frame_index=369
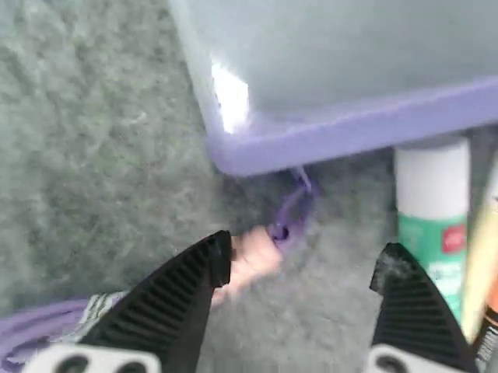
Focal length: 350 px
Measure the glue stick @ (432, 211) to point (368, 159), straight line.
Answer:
26 mm
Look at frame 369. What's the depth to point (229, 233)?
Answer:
132 mm
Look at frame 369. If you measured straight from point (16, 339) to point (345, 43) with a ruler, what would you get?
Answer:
161 mm
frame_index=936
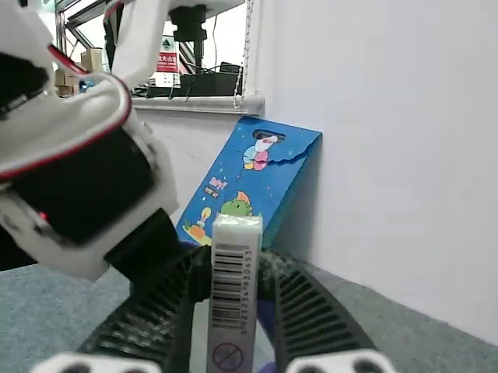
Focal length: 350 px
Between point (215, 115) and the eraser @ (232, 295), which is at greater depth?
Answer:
point (215, 115)
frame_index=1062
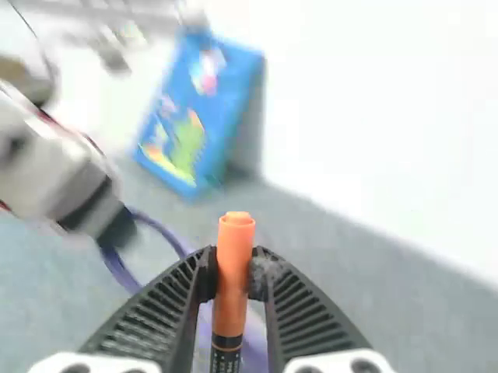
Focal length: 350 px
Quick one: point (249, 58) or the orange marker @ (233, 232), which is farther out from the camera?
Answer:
point (249, 58)
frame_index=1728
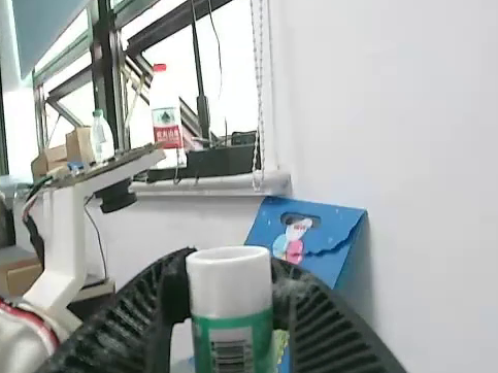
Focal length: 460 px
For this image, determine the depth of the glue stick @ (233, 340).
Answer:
108 mm
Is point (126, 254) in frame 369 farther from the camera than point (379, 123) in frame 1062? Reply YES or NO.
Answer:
NO
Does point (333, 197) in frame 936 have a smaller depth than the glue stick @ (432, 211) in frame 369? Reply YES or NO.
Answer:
NO
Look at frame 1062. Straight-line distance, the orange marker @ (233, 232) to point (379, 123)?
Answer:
431 mm
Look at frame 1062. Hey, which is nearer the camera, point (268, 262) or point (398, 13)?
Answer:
point (268, 262)
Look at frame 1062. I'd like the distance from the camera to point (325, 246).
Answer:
507 mm
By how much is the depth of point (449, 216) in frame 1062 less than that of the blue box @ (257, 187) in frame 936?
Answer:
89 mm
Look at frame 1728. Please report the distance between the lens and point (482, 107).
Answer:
461 mm
